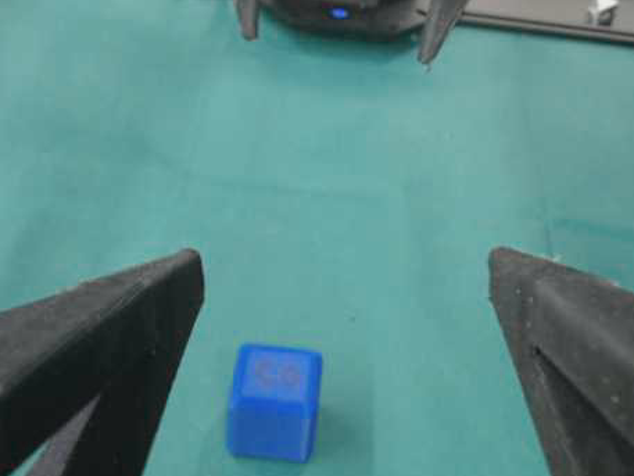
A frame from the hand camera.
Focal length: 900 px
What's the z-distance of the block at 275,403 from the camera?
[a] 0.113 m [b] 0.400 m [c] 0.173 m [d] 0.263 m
[b] 0.400 m

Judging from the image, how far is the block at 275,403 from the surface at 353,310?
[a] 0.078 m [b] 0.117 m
[b] 0.117 m

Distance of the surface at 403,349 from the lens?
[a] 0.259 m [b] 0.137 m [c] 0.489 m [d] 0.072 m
[c] 0.489 m

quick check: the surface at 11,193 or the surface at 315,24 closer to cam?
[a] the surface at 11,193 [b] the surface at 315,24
[a] the surface at 11,193

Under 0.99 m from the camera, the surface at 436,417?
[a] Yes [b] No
[a] Yes

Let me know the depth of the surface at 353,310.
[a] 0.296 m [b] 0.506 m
[b] 0.506 m

